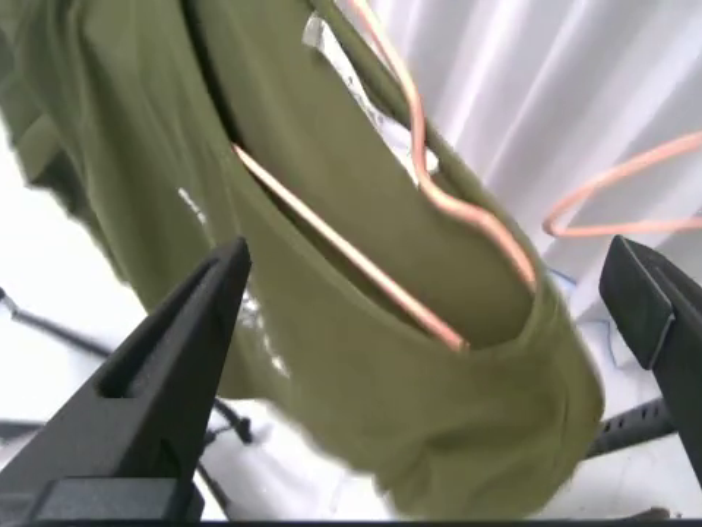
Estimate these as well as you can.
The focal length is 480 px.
Tell me if pixel (82, 369) is farther away than pixel (476, 152).
Answer: Nope.
Tell me the distance from the viewpoint to pixel (555, 201). Report lengths in feet.
Answer: 4.1 ft.
camera to pixel (549, 120) distance pls
Report lengths in feet.
Answer: 3.7 ft.
What's the spatial distance between pixel (122, 305) and pixel (549, 120)? Report lengths in feet.
Answer: 3.7 ft.
Measure the straight-line distance from pixel (555, 201) to pixel (82, 369). Report lengths in feet.
Answer: 4.0 ft.
distance from camera to pixel (538, 179)? Report lengths in feet.
Answer: 4.2 ft.
